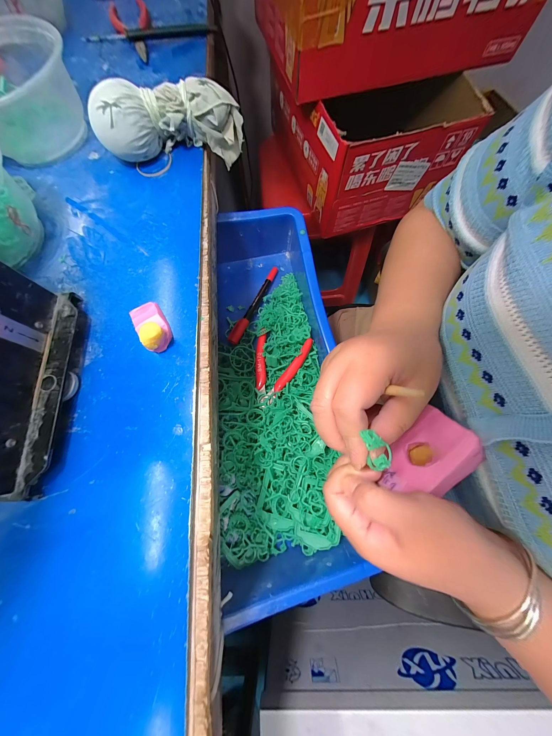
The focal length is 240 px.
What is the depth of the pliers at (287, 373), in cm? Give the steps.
Edges: (311, 338), (261, 402)
Real size parallel to the image plane ≈ 10.9 cm
Apparent size = √((311 − 261)² + (402 − 338)²) = 81 px
Distance from the camera = focal length × real size / apparent size = 240 × 10.9 / 81 = 32.3 cm
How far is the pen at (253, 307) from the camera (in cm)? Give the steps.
Edges: (277, 268), (230, 344)
Real size parallel to the image plane ≈ 13.1 cm
Apparent size = √((277 − 230)² + (344 − 268)²) = 89 px
Distance from the camera = focal length × real size / apparent size = 240 × 13.1 / 89 = 35.3 cm
